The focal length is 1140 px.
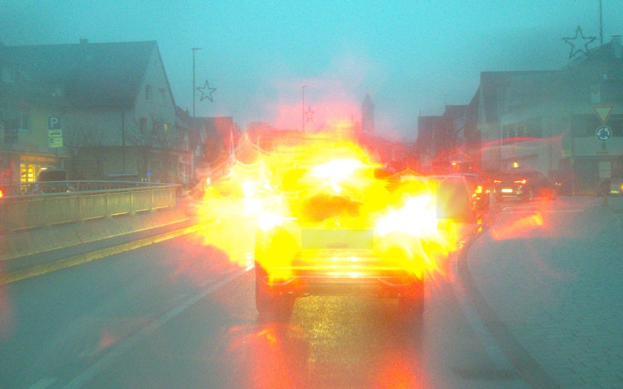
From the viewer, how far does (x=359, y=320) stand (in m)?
11.3

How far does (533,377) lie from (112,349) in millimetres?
3589

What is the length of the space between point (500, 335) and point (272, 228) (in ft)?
8.18

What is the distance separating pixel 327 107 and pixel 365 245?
1412mm

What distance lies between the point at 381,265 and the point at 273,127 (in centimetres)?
174

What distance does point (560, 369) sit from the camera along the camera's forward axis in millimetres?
8882

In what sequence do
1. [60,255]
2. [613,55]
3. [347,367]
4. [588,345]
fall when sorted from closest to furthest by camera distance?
1. [347,367]
2. [588,345]
3. [60,255]
4. [613,55]

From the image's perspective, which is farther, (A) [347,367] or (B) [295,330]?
(B) [295,330]

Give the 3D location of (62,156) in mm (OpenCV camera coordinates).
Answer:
(-10835, -1643, 49510)

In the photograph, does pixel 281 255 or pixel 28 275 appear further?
pixel 28 275

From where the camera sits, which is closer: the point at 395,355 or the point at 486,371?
the point at 486,371

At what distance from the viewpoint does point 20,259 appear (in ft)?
59.8

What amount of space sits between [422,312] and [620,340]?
2.13 metres

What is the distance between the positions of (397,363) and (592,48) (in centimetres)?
3473

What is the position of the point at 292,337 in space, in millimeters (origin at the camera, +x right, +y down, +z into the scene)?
(-186, 1358, 10836)

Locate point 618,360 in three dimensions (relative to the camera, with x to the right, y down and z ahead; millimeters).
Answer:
(2462, 1325, 9137)

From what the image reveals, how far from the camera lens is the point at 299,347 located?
10.1 meters

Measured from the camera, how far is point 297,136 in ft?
37.0

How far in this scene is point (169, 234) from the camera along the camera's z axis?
26.2 m

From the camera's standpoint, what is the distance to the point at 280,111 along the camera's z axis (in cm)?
1121

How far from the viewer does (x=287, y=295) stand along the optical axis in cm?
1131

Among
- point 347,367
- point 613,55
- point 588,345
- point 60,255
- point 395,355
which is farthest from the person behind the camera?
point 613,55

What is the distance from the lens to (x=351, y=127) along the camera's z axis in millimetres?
11217
